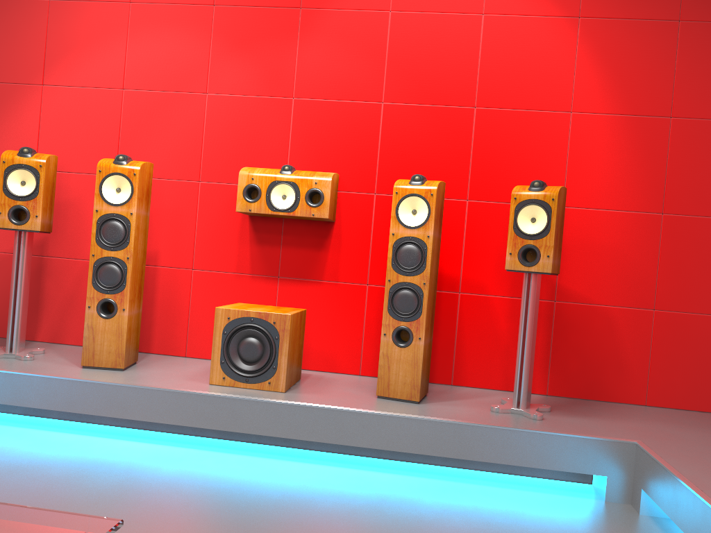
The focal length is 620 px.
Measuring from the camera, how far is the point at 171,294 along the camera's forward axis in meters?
3.50

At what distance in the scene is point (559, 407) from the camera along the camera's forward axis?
2994 mm

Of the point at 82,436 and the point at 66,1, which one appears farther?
the point at 66,1

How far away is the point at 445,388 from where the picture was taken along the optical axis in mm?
3207

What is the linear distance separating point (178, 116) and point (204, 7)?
2.07ft

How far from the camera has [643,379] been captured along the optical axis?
3.19m

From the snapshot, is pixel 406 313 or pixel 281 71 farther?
pixel 281 71

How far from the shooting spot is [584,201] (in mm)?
3232

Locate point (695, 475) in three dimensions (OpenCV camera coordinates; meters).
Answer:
(1.15, 0.70, 2.08)

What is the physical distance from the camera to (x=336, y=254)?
11.1 ft

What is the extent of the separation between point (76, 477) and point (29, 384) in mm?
713

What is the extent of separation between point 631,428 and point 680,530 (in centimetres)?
51

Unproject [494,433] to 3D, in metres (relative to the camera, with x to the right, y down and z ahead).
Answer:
(0.57, 0.68, 2.51)

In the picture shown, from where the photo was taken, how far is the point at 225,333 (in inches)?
111

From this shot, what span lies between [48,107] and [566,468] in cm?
336

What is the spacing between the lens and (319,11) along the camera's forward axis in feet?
11.2

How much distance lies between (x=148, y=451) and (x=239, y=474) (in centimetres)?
46

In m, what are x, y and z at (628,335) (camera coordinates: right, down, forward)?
(1.42, 0.36, 3.20)

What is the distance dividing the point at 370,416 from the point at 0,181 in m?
2.12

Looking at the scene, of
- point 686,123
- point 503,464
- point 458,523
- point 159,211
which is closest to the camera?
point 458,523

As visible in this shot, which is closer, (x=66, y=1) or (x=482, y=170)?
(x=482, y=170)

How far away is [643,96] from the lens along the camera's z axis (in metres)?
3.20

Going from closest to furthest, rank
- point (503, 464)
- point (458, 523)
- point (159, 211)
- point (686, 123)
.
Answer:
point (458, 523) < point (503, 464) < point (686, 123) < point (159, 211)
